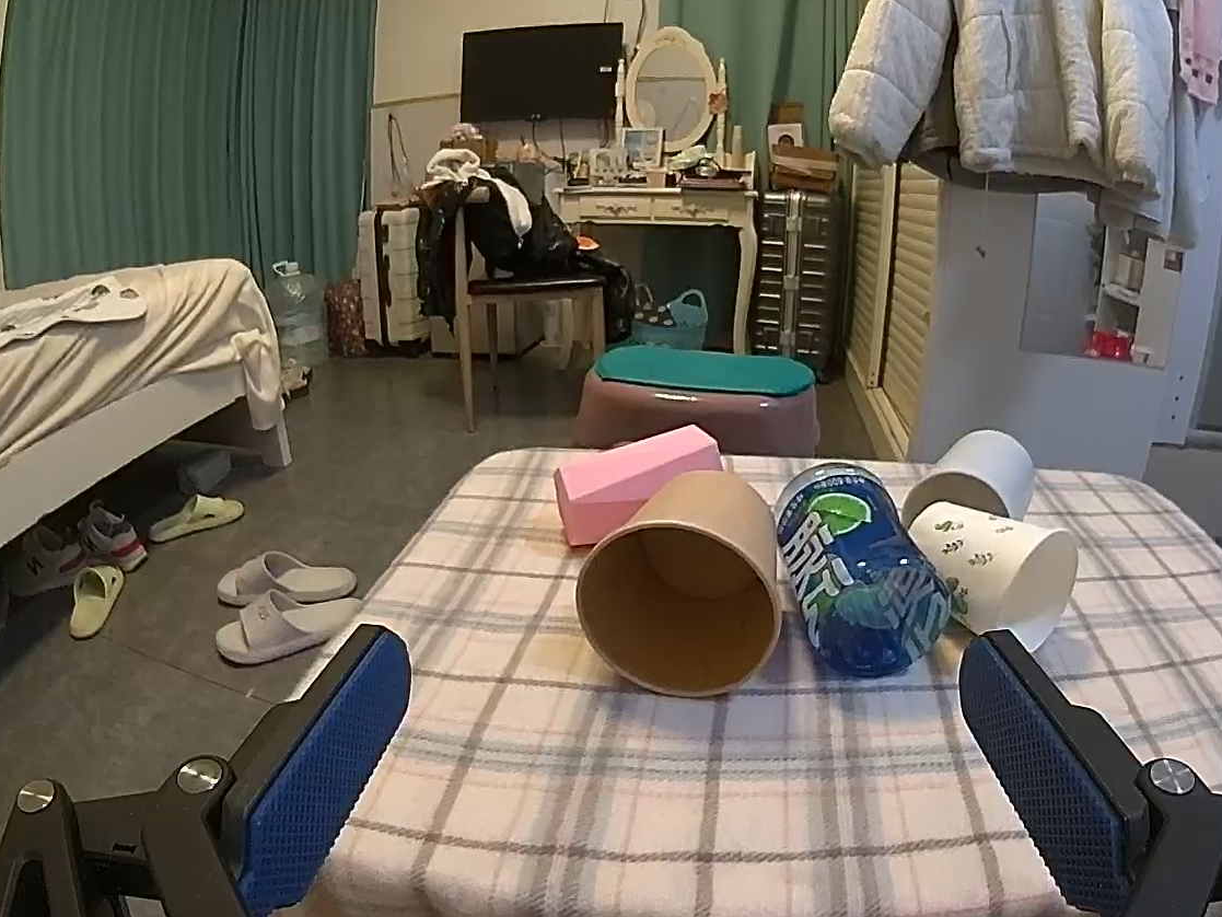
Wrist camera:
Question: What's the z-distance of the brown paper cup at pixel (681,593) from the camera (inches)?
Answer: That's 14.3 in.

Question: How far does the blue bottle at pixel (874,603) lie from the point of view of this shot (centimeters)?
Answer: Around 28.4 cm.

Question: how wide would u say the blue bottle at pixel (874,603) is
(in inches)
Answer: roughly 2.3 in

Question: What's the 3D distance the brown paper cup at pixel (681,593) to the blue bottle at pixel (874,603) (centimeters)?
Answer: The distance is about 11.7 cm.

